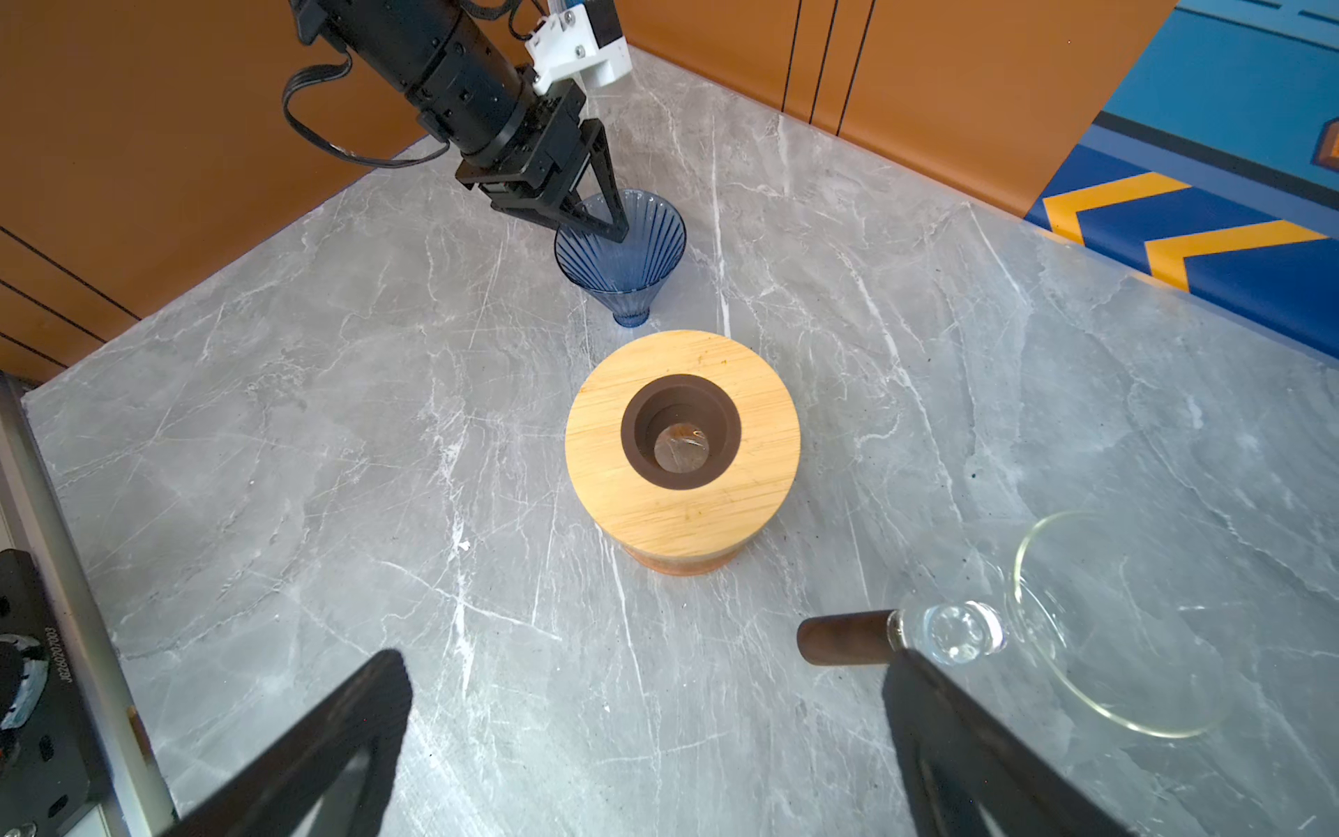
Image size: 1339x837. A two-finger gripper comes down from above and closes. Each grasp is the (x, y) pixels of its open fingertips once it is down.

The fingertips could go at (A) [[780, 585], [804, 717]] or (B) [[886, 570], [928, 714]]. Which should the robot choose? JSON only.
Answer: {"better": "B", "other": "misses"}

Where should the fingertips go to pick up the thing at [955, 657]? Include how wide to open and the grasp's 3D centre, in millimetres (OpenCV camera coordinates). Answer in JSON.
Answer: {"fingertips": [[886, 587], [908, 694]], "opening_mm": 41, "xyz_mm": [111, 100, 213]}

